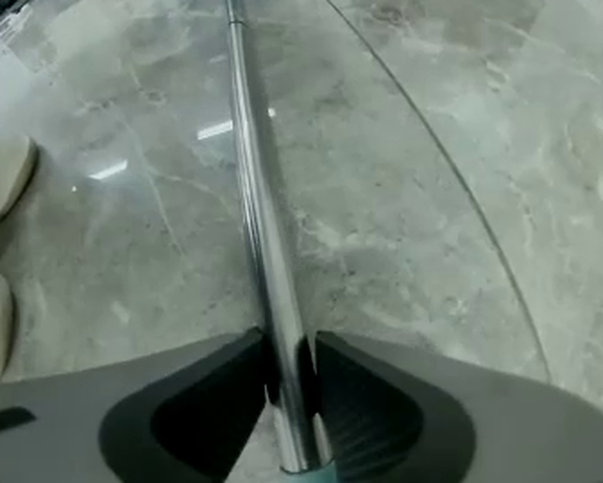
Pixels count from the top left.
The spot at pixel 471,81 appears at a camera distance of 17.9 cm.
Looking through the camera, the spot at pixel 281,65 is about 20.8 cm away.
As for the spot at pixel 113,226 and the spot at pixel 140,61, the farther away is the spot at pixel 140,61.
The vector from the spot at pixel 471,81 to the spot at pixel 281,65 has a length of 16.4 cm.
